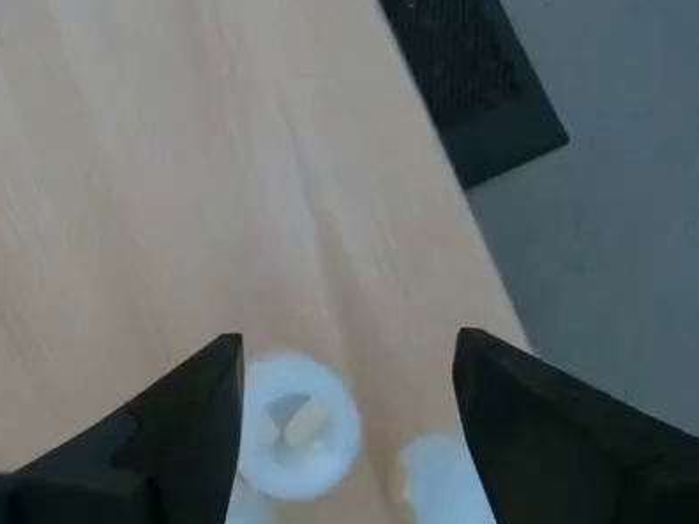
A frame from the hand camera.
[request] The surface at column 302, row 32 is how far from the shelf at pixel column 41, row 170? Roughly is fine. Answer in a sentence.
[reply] It comes to 4 inches.
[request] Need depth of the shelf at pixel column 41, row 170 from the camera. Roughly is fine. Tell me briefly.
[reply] Roughly 7 inches.
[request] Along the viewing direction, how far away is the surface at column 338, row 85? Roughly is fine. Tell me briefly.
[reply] 8 inches.
